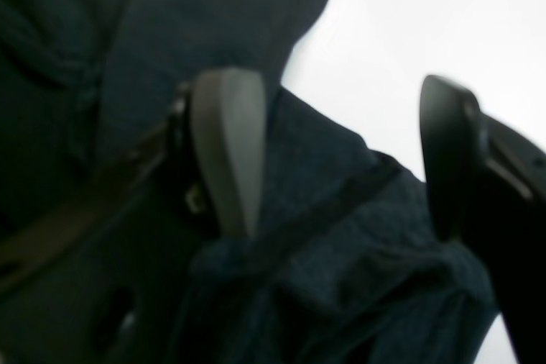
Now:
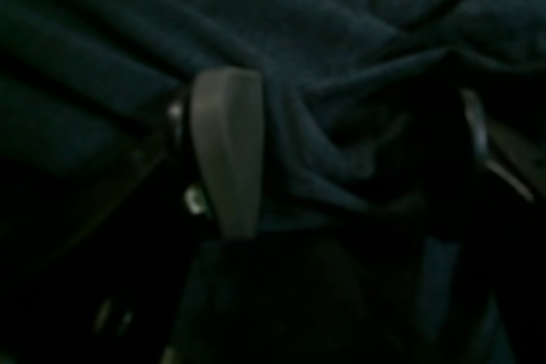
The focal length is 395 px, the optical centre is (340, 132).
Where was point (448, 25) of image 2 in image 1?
[350, 219]
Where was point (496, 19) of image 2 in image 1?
[376, 217]
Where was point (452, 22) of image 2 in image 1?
[353, 217]
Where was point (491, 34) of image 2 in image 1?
[374, 226]
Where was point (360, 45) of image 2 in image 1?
[299, 225]
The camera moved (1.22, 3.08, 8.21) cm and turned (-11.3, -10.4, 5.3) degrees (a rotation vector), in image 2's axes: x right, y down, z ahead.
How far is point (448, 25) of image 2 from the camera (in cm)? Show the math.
In image 1: (350, 219)
Lens distortion: small
Corrected for the turn = (350, 219) rotated by (11.3, 10.4, -5.3) degrees = (426, 136)
Disparity in y = 136 - 25 = 111 px
Pixels from centre = 136 - 132 = 4 px
Depth = (focal length * move down - pixels from centre * move ahead) / disparity = (395 * 3.08 - 4 * 8.21) / 111 = (1216.6 - 32.84) / 111 = 1183.76 / 111 = 10.7 cm
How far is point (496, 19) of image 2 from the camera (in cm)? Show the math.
In image 1: (376, 217)
Lens distortion: small
Corrected for the turn = (376, 217) rotated by (11.3, 10.4, -5.3) degrees = (453, 132)
Disparity in y = 132 - 19 = 113 px
Pixels from centre = 132 - 132 = 0 px
Depth = (focal length * move down - pixels from centre * move ahead) / disparity = (395 * 3.08 - 0 * 8.21) / 113 = (1216.6 - 0) / 113 = 1216.6 / 113 = 10.8 cm
